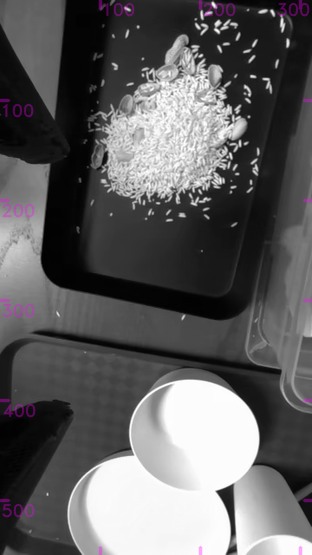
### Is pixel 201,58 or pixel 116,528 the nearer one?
Pixel 201,58.

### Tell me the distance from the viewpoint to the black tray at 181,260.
0.276 meters.

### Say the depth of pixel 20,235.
0.291 meters.

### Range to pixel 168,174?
0.261 meters.

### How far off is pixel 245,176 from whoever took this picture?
0.255 meters.

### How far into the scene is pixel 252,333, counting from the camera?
0.282 meters.

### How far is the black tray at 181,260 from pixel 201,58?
0.176 meters.

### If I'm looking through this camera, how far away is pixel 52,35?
0.252 meters.

